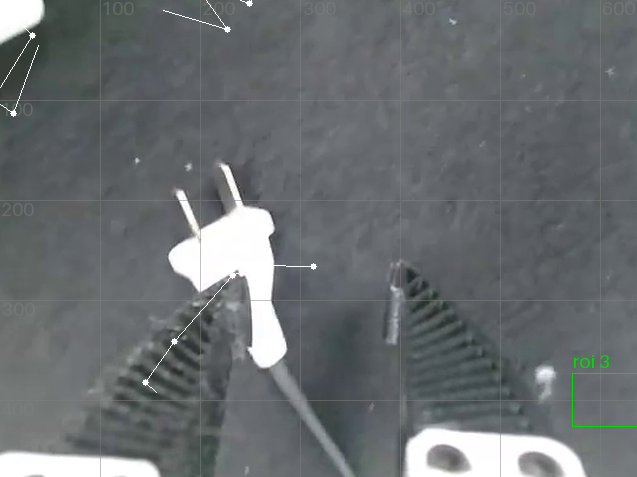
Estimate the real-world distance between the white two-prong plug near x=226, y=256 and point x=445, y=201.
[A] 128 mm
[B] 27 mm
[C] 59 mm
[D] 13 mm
[C] 59 mm
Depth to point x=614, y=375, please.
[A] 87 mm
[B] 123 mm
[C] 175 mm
[C] 175 mm
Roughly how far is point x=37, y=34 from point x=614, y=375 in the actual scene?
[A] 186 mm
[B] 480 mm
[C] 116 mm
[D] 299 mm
[A] 186 mm
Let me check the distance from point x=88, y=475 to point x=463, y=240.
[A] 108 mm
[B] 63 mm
[A] 108 mm
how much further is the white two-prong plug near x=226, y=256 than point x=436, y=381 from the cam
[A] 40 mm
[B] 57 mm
[A] 40 mm
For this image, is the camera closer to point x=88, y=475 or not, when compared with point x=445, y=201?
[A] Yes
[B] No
[A] Yes
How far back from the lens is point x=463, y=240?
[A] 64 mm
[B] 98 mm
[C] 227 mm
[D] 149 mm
[D] 149 mm
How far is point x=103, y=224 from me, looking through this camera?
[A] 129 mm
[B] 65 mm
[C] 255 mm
[A] 129 mm
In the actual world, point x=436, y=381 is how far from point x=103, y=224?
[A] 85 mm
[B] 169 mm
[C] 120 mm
[A] 85 mm
